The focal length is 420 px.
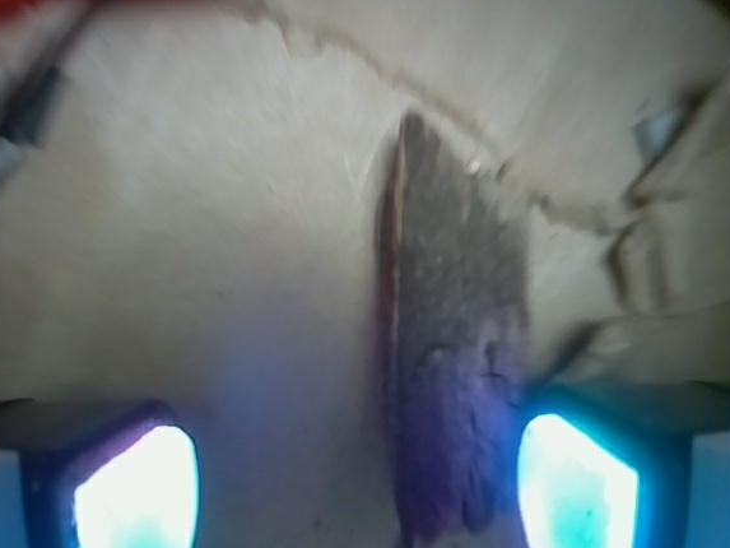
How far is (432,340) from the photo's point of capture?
0.244ft

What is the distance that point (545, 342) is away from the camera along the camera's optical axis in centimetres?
7.9

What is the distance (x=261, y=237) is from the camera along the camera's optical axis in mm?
74

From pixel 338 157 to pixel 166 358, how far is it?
0.048 meters

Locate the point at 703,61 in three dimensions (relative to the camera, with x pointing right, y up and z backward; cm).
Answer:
(7.0, 4.4, -8.3)

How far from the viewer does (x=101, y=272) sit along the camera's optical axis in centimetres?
7.0

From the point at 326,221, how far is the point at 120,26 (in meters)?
0.050

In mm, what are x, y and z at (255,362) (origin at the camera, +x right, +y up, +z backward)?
(-20, -16, -75)

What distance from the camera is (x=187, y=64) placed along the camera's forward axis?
0.231 ft

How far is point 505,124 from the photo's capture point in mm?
79

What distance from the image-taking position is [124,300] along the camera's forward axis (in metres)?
0.071

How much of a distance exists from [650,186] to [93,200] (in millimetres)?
104

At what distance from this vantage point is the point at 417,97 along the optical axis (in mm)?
77

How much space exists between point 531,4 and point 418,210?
47 mm

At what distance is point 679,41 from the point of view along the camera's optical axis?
0.269 feet

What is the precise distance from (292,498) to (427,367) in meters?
0.036

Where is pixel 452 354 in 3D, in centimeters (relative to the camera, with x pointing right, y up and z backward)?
(1.5, -1.4, -7.4)
